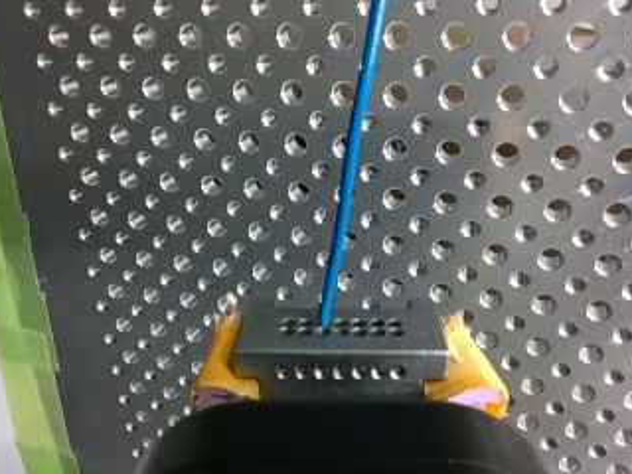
<question>How much distance separates the camera from the connector located at (342, 342), in m? Answer in JSON.</question>
<answer>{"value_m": 0.112}</answer>
<question>is the camera less than 0.4 metres away from pixel (615, 52)
Answer in JSON.</question>
<answer>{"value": true}</answer>
<question>Estimate how far from the lens pixel (532, 303) is. In m, please. Answer in JSON.</question>
<answer>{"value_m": 0.235}</answer>
<question>quick check: pixel (143, 433) or pixel (469, 394) closer to cam? Answer in JSON.</question>
<answer>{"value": "pixel (469, 394)"}</answer>
<question>camera to pixel (320, 46) distance pls
In m, please. Answer in JSON.</question>
<answer>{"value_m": 0.218}</answer>
<question>In this picture, how far from the camera is pixel (18, 178), in m? Answer in JSON.</question>
<answer>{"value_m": 0.289}</answer>
<question>how about pixel (563, 226), is it farther than 0.1 metres from the camera
Answer in JSON.</question>
<answer>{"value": true}</answer>
